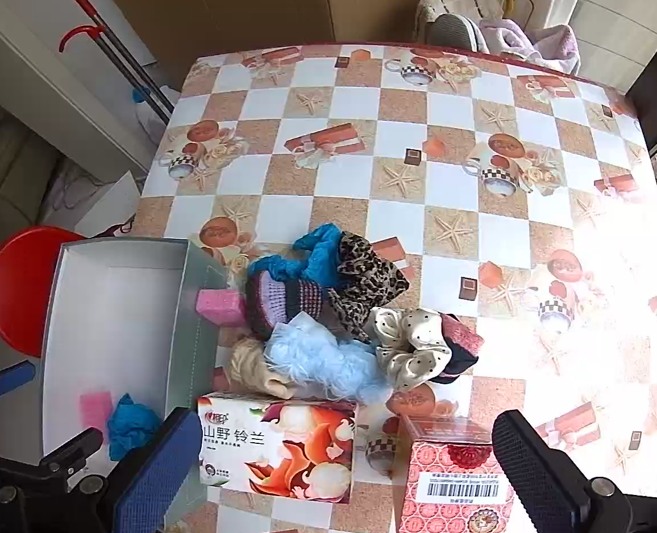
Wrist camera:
[request] What's the range from the camera to the point at (279, 448)?
[reply] approx. 28.0 cm
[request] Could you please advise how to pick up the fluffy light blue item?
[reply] Pinch it gently, without pulling
[request] Now find how far the leopard scrunchie at (367, 277) is from the point at (279, 448).
[reply] approx. 17.7 cm
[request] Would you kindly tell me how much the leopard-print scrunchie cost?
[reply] I'm sorry, but the photo can't tell me what it cost.
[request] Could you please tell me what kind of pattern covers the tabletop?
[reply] Checks with starfish and cups
